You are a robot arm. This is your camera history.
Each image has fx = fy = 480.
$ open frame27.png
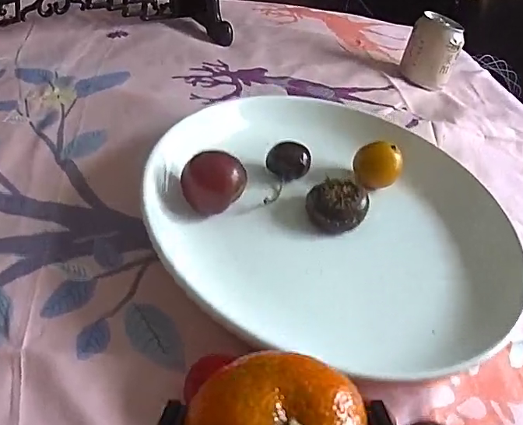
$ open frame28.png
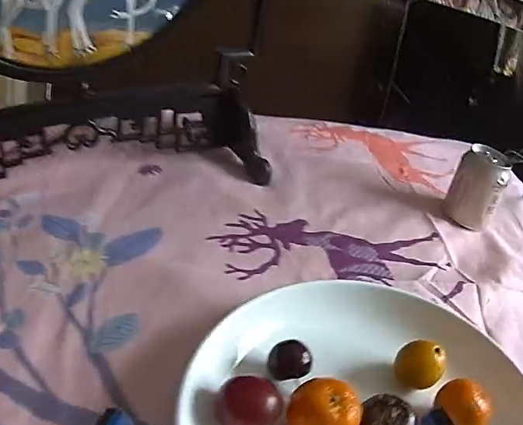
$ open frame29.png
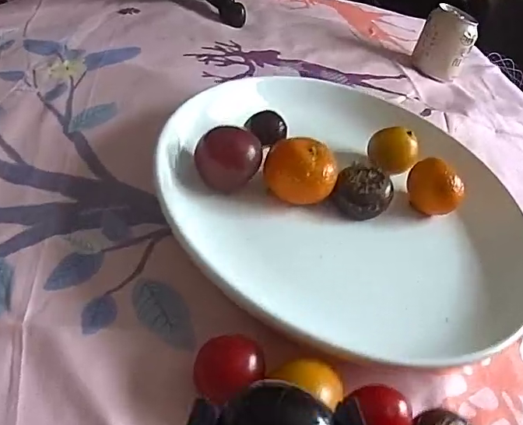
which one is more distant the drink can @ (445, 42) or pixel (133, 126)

the drink can @ (445, 42)

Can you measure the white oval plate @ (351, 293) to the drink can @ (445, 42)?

approx. 40.3 centimetres

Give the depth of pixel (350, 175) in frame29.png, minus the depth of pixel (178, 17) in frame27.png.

-28.0 centimetres

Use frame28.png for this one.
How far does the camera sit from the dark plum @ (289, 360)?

approx. 29.3 centimetres

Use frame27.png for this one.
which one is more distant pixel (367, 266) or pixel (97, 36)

pixel (97, 36)

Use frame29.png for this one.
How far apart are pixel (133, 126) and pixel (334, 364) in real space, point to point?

approx. 21.6 centimetres

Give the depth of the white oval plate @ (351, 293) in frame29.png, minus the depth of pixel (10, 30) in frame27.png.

-23.9 centimetres

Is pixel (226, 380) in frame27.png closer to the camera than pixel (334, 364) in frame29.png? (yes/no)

yes

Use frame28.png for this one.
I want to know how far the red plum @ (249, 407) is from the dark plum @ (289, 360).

approx. 5.0 centimetres

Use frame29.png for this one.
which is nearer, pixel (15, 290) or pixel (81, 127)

pixel (15, 290)

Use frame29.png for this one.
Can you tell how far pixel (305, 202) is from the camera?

approx. 28.9 centimetres

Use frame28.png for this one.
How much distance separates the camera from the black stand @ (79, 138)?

approx. 48.2 centimetres

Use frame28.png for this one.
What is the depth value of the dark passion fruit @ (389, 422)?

approx. 26.3 centimetres

